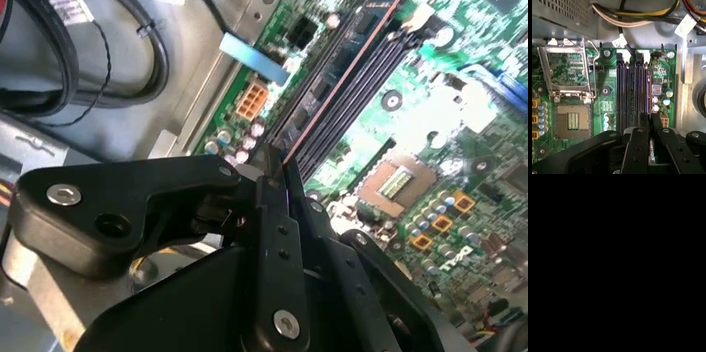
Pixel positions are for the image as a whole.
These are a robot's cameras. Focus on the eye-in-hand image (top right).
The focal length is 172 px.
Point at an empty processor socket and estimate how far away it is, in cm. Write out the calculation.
Position in the image: (573, 119)
Opposite edges: (555, 122), (588, 122)
Size in the image = 588 - 555 = 33 px
Real size ≈ 3.8 cm
Depth = focal length · real size / size in the image = 172 · 3.8 / 33 = 19.8 cm
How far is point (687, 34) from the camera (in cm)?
19.9
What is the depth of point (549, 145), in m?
0.20
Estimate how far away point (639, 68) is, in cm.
19.0
